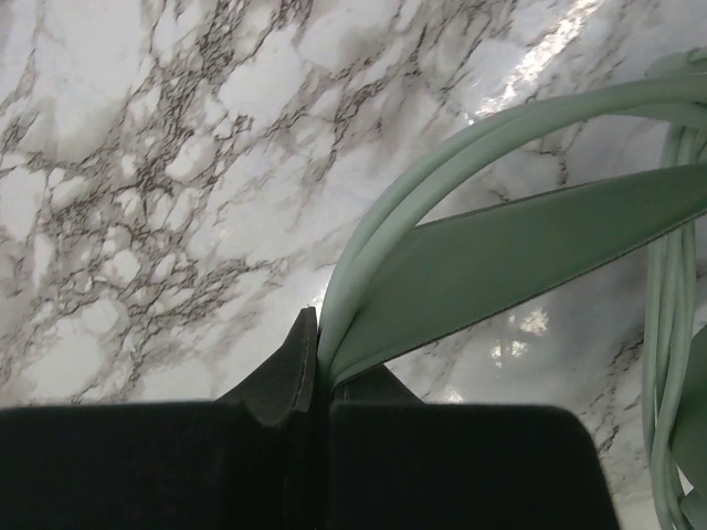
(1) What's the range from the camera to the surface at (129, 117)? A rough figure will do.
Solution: roughly 28 centimetres
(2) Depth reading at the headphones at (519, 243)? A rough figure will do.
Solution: roughly 10 centimetres
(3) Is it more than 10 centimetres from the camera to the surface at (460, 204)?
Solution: yep
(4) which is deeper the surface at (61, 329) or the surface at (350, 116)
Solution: the surface at (61, 329)
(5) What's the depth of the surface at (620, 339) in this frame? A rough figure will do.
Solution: roughly 23 centimetres
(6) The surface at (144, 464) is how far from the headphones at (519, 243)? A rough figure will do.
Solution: roughly 9 centimetres
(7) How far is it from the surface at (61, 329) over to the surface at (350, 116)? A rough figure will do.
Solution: roughly 26 centimetres
